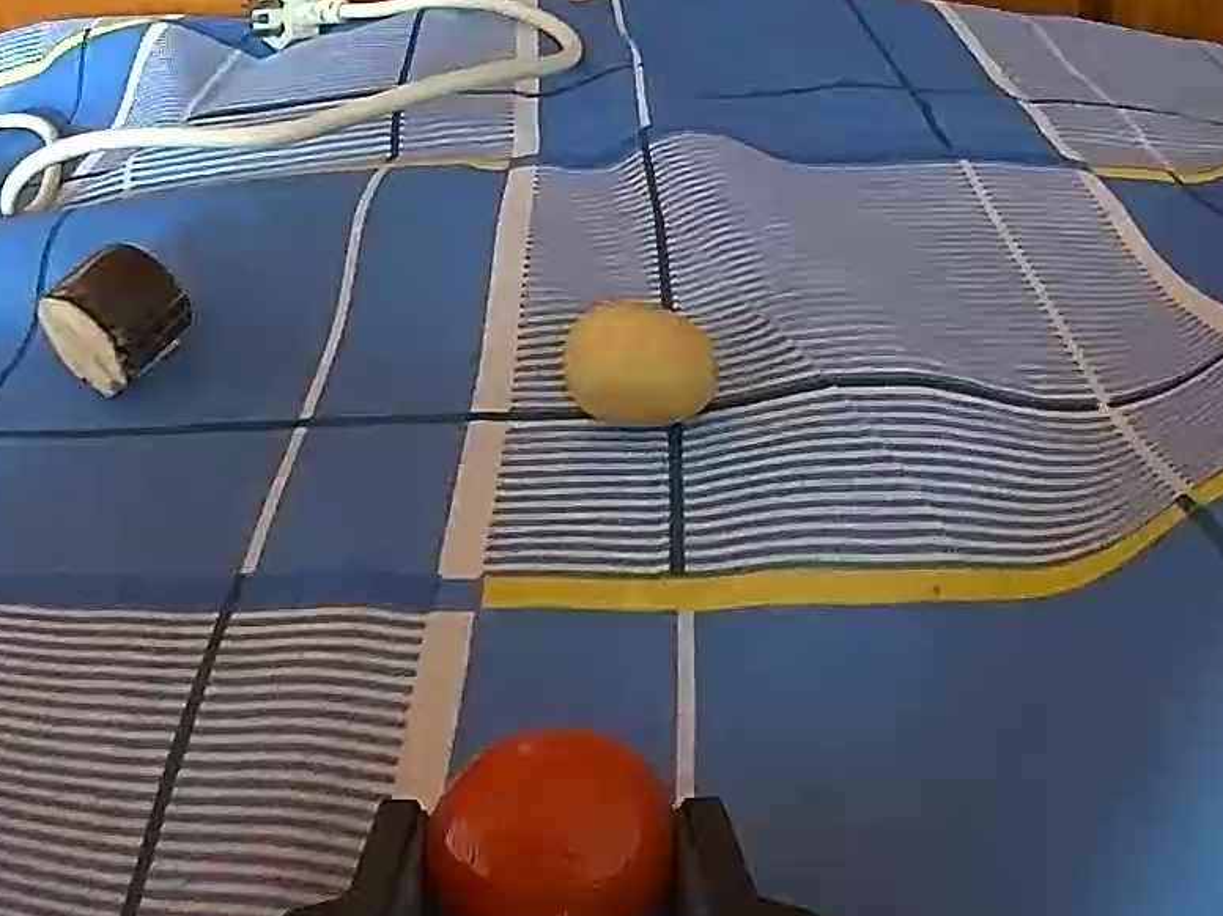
Moving straight from the camera at a steady speed, which of the pale yellow round fruit at (641, 364) or the red tomato at (550, 844) would be reached later? the pale yellow round fruit
If the image is read out row by row starting from the top, is the pale yellow round fruit at (641, 364) reached after the red tomato at (550, 844)? no
If you set aside whichever of the pale yellow round fruit at (641, 364) and the red tomato at (550, 844) is farther from the camera, is the pale yellow round fruit at (641, 364) what remains? no
